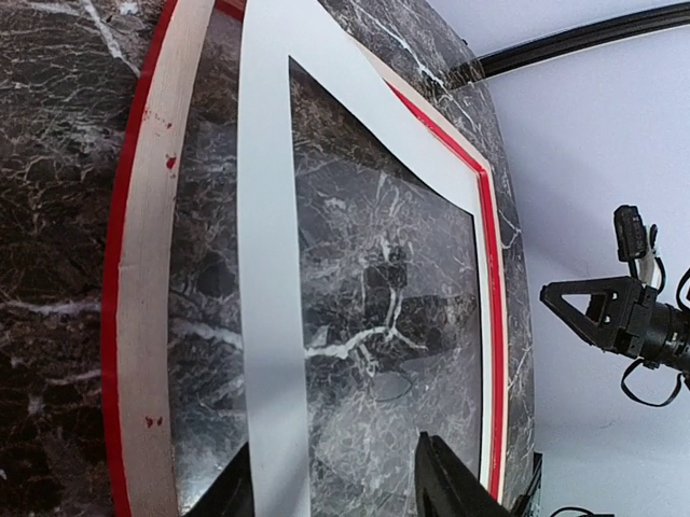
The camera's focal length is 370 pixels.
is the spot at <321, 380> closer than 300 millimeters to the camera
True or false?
true

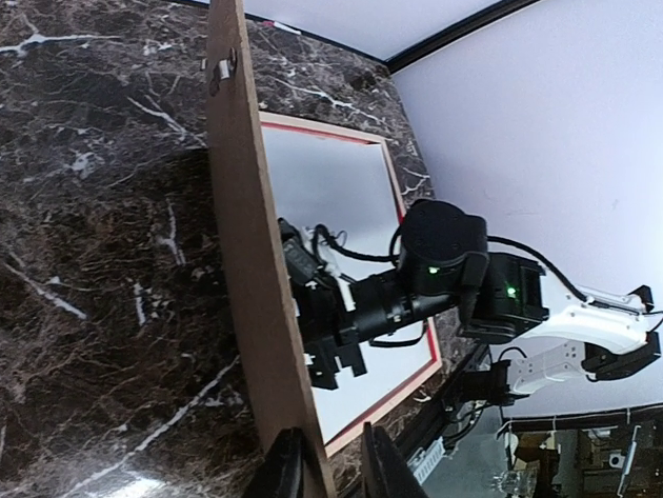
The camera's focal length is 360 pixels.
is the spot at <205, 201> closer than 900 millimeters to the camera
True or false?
true

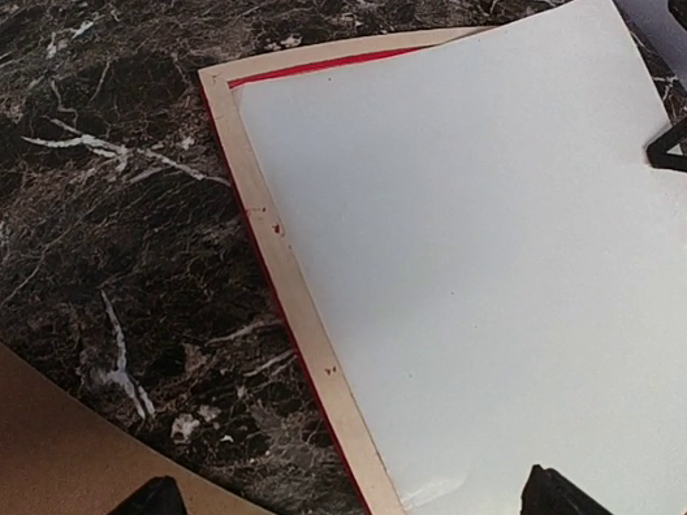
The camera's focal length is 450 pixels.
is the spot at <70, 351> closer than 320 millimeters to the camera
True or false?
true

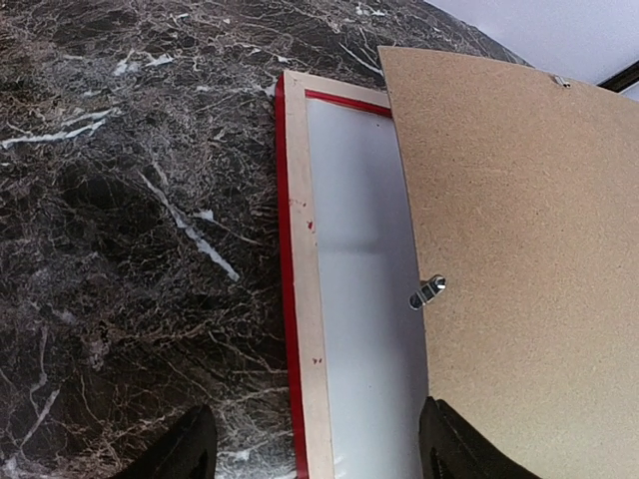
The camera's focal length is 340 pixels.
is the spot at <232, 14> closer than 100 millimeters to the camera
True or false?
false

